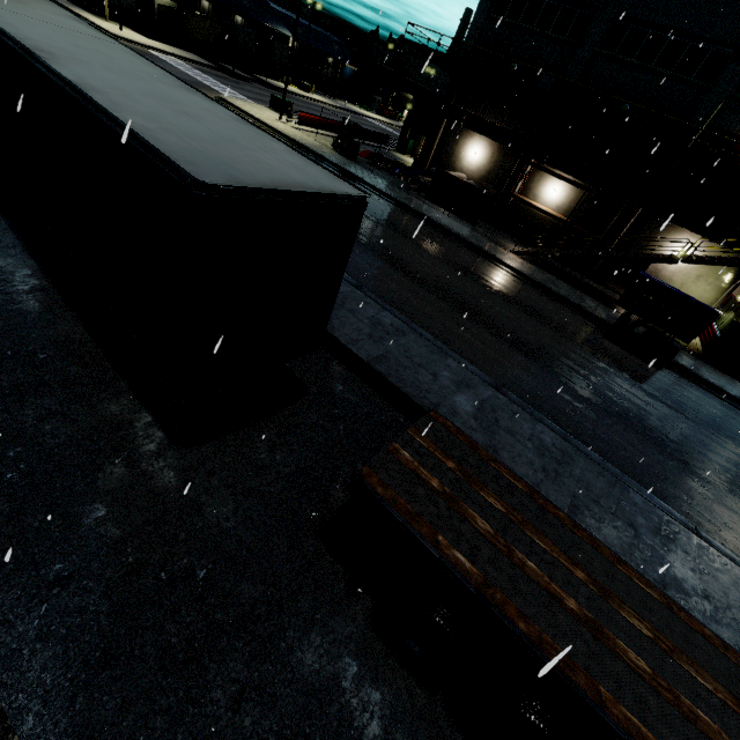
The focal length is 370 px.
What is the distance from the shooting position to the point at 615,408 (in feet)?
38.1

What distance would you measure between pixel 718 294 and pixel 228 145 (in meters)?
30.2

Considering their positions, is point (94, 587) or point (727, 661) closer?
point (94, 587)

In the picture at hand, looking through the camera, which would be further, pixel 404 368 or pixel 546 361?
pixel 546 361

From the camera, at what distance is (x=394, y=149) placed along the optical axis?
39719 mm

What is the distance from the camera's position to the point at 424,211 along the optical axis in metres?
22.3

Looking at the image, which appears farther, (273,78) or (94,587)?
(273,78)

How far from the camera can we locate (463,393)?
8.86 m

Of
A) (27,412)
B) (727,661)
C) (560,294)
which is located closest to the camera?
(727,661)

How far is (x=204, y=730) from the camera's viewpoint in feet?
11.6

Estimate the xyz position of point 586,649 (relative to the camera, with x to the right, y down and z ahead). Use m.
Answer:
(2.29, 2.96, 3.92)

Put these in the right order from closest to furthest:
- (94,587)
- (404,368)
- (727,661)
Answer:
(94,587) → (727,661) → (404,368)

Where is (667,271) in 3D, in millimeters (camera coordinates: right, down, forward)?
(19690, -6538, 24469)

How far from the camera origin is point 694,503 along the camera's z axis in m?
9.16

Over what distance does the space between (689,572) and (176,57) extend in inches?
2105

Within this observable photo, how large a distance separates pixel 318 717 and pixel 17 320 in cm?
784

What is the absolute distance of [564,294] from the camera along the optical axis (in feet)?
61.8

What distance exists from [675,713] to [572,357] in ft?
37.6

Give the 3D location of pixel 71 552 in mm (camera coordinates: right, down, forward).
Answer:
(-3408, 2076, 4219)

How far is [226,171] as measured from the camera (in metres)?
4.07

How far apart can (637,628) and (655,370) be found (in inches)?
577

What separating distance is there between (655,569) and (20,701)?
8922 mm

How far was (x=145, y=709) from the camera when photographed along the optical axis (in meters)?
3.45
